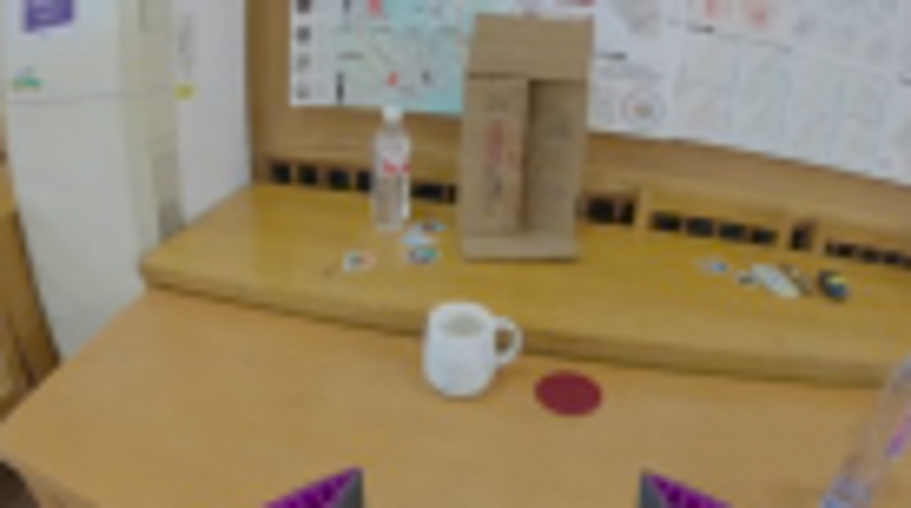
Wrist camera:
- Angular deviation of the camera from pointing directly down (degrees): 65°
